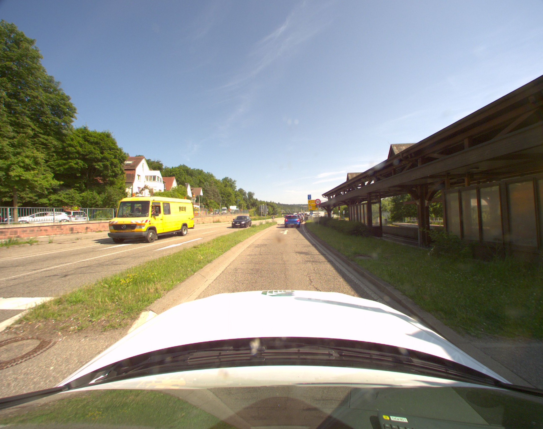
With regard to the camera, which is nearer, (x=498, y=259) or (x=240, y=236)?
(x=498, y=259)

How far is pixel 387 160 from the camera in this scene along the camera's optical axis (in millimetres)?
11831

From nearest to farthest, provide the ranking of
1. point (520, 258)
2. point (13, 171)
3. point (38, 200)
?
point (520, 258), point (13, 171), point (38, 200)

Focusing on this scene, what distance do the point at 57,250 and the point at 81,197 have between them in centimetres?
2504

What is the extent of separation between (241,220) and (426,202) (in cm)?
1802

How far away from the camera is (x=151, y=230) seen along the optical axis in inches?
451

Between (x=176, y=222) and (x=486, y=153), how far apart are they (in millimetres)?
15253

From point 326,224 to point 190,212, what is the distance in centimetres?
1192

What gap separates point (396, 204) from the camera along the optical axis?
46.5m

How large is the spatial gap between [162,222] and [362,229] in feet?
39.6

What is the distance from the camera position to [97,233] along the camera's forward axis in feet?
50.5

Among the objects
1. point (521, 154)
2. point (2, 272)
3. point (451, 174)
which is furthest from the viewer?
point (451, 174)

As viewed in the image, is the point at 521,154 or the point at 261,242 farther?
the point at 261,242

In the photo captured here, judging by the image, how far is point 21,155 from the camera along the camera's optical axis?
541 inches

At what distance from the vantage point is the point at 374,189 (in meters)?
11.1

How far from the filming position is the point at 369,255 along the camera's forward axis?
6461mm

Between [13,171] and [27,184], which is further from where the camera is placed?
[27,184]

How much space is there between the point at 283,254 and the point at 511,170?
8.72 m

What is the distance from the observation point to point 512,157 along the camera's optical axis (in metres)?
5.27

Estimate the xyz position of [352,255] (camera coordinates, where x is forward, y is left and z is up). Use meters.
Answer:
(6.21, -2.37, -1.27)

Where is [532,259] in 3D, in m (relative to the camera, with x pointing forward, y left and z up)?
(4.35, -5.52, -0.96)

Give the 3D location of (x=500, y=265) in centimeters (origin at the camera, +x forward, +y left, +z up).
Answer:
(451, -501, -114)

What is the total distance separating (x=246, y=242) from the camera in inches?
410
